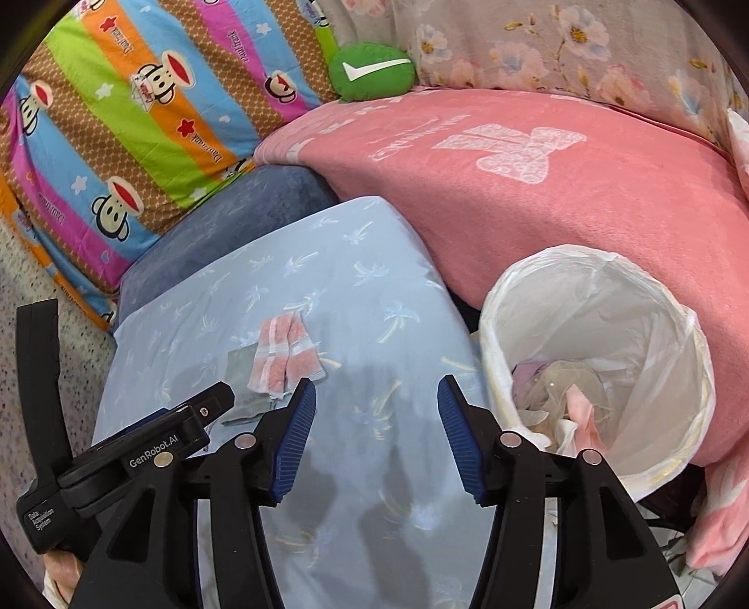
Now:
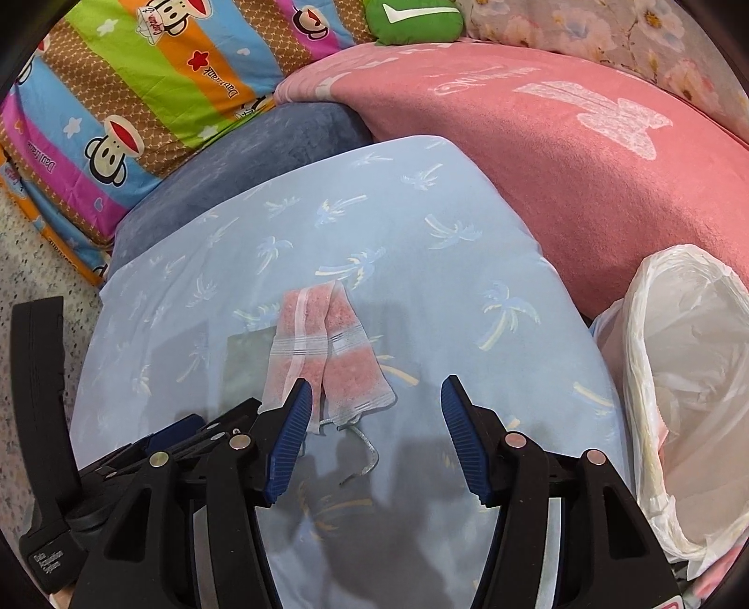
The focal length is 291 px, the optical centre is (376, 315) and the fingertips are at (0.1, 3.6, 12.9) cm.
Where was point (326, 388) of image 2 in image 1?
[287, 374]
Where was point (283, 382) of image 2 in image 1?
[261, 372]
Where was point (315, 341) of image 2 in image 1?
[281, 347]
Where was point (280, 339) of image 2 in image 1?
[260, 348]
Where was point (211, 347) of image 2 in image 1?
[216, 361]
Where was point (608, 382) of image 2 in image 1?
[470, 355]
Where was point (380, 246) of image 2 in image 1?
[323, 286]
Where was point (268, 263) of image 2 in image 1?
[253, 304]
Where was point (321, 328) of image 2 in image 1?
[285, 339]
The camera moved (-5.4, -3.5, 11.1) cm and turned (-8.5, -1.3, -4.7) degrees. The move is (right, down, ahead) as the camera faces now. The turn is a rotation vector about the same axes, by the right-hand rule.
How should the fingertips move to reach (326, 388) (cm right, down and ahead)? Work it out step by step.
Match in image 1: (287, 374)
Lens distortion: small
Without the rotation = (287, 374) rotated by (8.5, 1.3, 4.7) degrees = (293, 323)
Disparity in y = 323 - 388 = -65 px
Pixels from centre = 323 - 315 = 8 px
Depth = (focal length · move down - pixels from centre · move ahead) / disparity = (291 · (-3.5) - 8 · 11.1) / (-65) = (-1018.5 - 88.8) / (-65) = -1107.3 / (-65) = 17.0 cm
Right of the camera ≈ -3.1 cm
Down from the camera ≈ 4.4 cm
Offset = (right, down, depth) - fingertips = (-3.1, 4.4, 17.0) - (0.1, 3.6, 12.9) = (-3.2, 0.8, 4.1) cm
Would closing now pinch that exact spot? no
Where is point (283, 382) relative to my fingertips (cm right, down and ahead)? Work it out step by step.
Match in image 1: (261, 372)
Lens distortion: small
Without the rotation = (261, 372) rotated by (8.5, 1.3, 4.7) degrees = (268, 319)
Disparity in y = 319 - 382 = -63 px
Pixels from centre = 319 - 315 = 4 px
Depth = (focal length · move down - pixels from centre · move ahead) / disparity = (291 · (-3.5) - 4 · 11.1) / (-63) = (-1018.5 - 44.4) / (-63) = -1062.9 / (-63) = 16.9 cm
Right of the camera ≈ -5.7 cm
Down from the camera ≈ 4.1 cm
Offset = (right, down, depth) - fingertips = (-5.7, 4.1, 16.9) - (0.1, 3.6, 12.9) = (-5.8, 0.5, 4.0) cm
Would closing now pinch that exact spot? no
